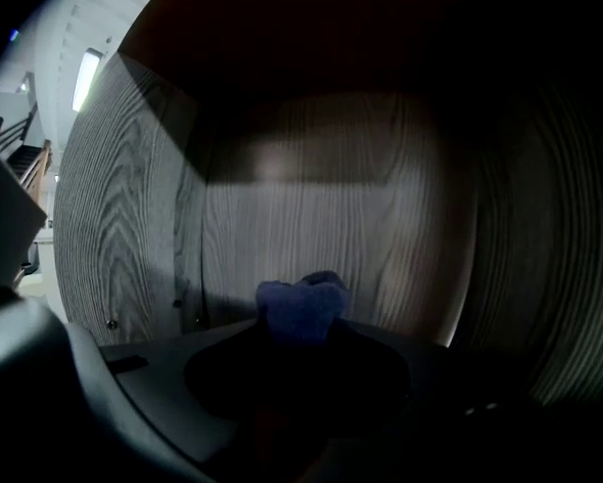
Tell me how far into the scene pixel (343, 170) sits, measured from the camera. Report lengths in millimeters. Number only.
109
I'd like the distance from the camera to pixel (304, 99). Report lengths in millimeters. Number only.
114
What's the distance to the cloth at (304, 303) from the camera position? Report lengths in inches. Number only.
2.8
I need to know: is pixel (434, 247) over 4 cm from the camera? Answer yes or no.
Yes.
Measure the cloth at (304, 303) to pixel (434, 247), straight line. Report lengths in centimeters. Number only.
9.9
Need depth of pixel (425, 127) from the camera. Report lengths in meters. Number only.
0.085
